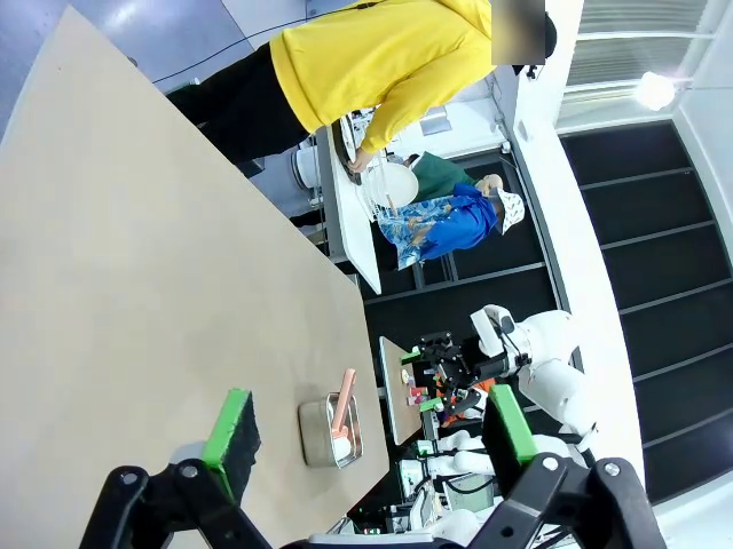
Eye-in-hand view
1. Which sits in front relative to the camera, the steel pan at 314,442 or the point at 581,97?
the steel pan at 314,442
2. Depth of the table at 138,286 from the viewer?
approximately 13.8 inches
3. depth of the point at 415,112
approximately 45.9 inches
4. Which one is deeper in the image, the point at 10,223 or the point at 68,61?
the point at 68,61
